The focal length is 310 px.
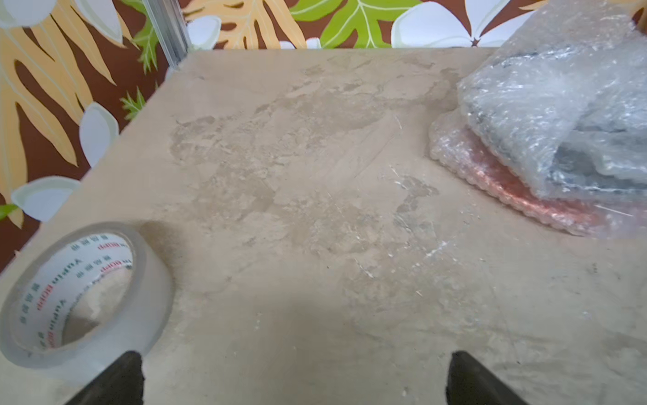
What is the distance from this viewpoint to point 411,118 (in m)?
0.35

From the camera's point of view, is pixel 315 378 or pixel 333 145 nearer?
pixel 315 378

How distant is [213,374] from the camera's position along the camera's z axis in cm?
20.4

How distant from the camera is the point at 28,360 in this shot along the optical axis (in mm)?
168

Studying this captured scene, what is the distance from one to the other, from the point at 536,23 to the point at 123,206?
1.465 ft

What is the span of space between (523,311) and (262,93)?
0.35m

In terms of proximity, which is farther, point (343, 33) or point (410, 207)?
point (343, 33)

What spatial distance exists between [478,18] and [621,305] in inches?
14.64

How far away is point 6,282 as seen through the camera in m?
0.25

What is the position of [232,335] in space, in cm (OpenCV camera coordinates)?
(-6.6, 8.9, 21.9)

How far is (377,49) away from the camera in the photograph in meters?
0.46

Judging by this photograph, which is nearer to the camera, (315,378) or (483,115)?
(315,378)

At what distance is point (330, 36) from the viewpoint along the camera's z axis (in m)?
0.49

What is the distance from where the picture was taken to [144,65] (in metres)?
0.45

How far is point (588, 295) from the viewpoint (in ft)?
0.73

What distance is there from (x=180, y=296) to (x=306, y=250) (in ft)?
0.35

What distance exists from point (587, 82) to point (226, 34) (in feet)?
1.61

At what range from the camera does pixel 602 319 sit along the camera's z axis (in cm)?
21.4

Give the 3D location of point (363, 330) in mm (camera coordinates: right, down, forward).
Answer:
(26, 82, 217)

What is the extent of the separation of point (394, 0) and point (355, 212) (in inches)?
12.87

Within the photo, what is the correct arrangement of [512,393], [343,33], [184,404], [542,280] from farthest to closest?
[343,33] → [542,280] → [184,404] → [512,393]

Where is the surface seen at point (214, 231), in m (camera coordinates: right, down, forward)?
(-0.100, 0.025, 0.274)

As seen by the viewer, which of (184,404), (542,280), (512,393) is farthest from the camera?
(542,280)
